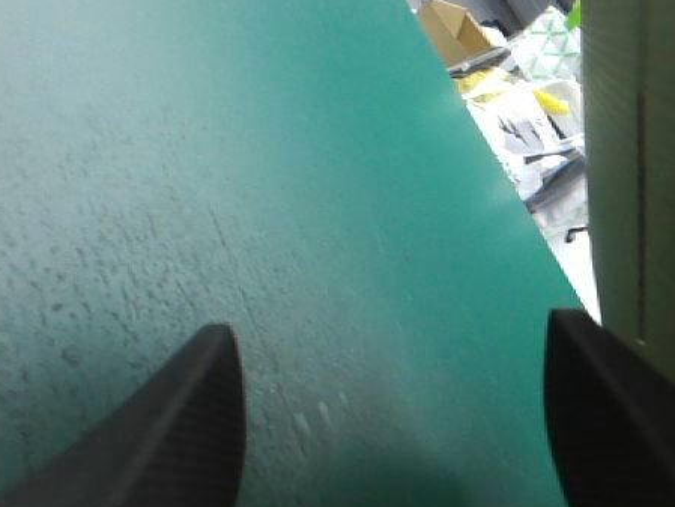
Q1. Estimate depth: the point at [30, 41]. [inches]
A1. 15.9 in

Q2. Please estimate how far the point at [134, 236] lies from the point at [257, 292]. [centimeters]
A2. 8.3 cm

